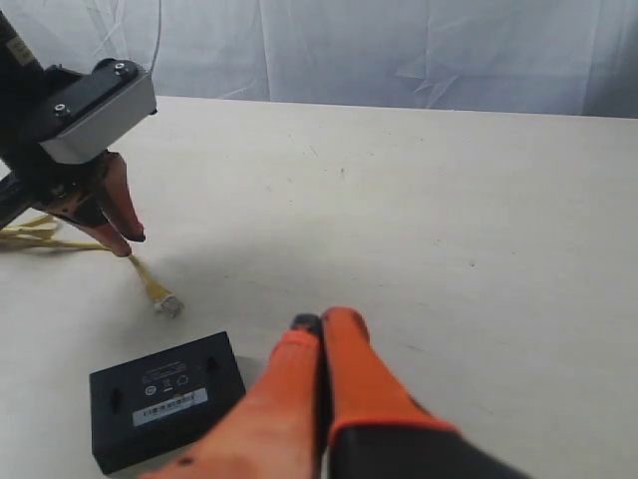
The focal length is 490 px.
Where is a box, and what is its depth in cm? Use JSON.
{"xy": [164, 400], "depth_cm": 28.0}
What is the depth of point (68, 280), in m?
0.401
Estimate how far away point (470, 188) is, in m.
0.496
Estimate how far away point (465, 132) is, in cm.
60.3
